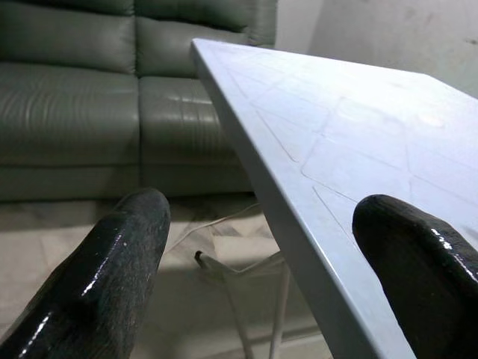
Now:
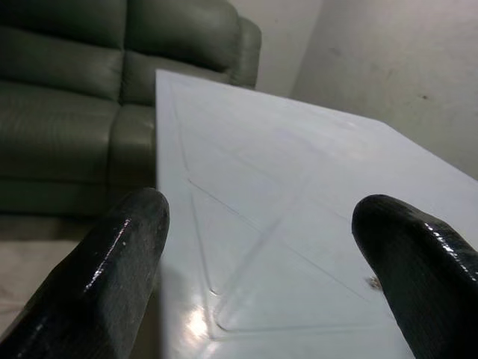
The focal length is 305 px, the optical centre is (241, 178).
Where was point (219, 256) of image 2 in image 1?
hidden
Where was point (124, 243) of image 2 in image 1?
on the gripper
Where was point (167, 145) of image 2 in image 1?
[257, 132]
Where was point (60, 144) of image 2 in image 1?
[90, 128]
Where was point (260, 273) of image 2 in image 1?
hidden
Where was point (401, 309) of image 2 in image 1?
on the gripper
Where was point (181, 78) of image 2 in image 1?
[221, 45]
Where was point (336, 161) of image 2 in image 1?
[417, 129]
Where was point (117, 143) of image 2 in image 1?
[147, 121]
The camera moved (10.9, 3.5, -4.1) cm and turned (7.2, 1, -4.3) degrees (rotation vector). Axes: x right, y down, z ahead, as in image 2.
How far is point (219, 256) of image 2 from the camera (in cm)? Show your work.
Same point in image 1: hidden, so can't triangulate
Depth ≈ 23.9 cm
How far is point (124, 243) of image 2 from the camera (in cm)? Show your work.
Same point in image 1: it moves with the camera, so can't triangulate
Depth ≈ 6.8 cm
